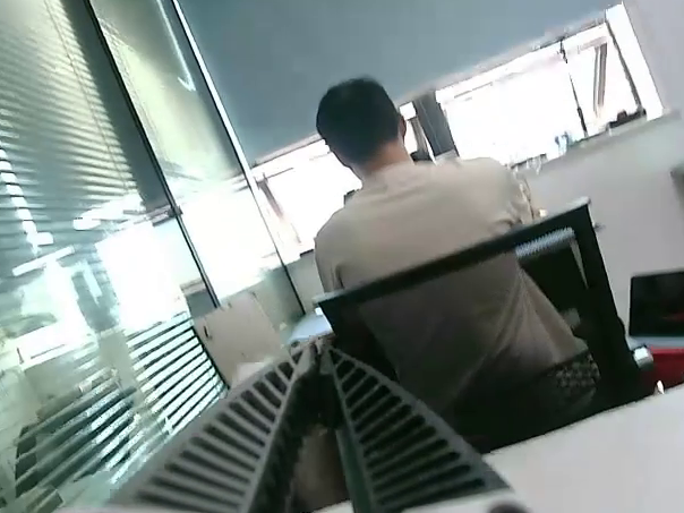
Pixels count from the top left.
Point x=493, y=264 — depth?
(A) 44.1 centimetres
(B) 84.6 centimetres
B
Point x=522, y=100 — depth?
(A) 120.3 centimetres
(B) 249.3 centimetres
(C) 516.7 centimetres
B
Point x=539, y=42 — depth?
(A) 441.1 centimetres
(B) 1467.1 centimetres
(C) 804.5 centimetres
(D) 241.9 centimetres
D
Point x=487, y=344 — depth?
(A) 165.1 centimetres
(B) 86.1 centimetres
B
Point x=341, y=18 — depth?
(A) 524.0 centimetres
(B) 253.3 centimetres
B
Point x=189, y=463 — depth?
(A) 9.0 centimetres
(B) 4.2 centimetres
A
